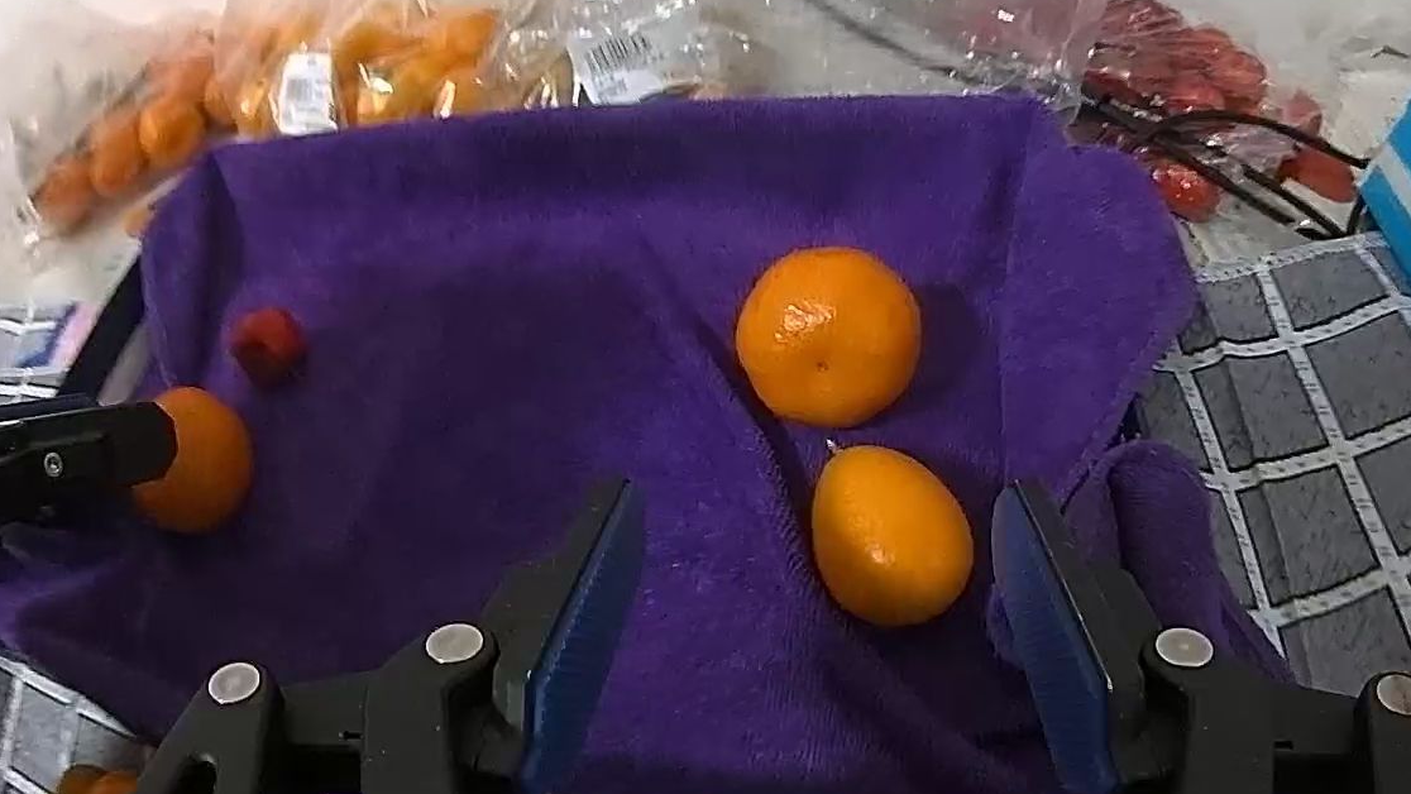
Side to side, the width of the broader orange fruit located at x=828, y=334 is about 4.3 cm.
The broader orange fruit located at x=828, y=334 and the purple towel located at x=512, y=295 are 11.0 cm apart.
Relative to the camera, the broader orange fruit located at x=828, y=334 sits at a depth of 17.1 cm.
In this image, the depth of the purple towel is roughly 22.5 cm.
